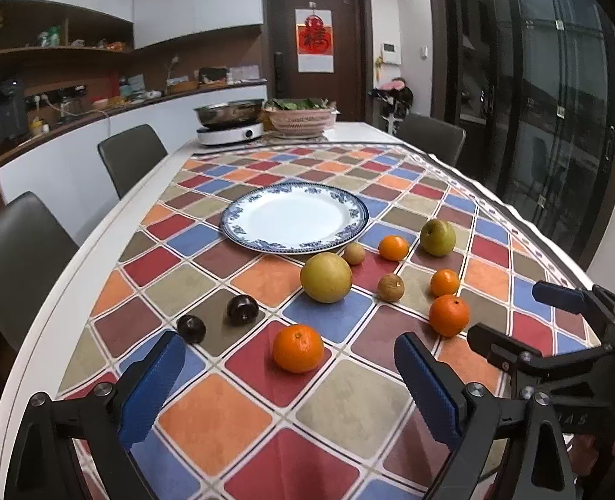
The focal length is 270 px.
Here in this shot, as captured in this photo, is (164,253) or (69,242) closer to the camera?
(164,253)

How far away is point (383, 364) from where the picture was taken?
205mm

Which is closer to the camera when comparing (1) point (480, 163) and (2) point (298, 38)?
(1) point (480, 163)

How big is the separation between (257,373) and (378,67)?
8.625 ft

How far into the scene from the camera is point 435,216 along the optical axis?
423mm

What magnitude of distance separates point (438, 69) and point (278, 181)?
74.51 inches

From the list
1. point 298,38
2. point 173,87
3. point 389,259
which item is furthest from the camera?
point 298,38

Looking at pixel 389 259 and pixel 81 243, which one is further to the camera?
pixel 81 243

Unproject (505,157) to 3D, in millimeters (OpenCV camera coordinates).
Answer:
(1189, -561, 1202)

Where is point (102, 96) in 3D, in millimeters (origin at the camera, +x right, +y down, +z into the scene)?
(-1577, -1243, 1376)

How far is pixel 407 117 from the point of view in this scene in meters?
0.981

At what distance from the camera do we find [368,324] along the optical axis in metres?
0.242

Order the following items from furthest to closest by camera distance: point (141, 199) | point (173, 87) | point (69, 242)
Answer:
1. point (173, 87)
2. point (69, 242)
3. point (141, 199)

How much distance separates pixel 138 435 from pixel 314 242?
0.296 m

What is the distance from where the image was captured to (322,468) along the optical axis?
0.442 ft

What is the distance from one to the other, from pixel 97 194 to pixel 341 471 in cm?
138.3

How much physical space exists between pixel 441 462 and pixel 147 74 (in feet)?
8.855

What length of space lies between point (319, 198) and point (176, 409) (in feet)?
1.250

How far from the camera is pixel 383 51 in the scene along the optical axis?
1886 mm

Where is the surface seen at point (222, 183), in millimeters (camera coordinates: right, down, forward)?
(-183, -145, 547)

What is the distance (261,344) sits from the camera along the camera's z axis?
223mm

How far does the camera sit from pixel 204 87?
172.2 centimetres

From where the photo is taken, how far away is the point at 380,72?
6.627 ft
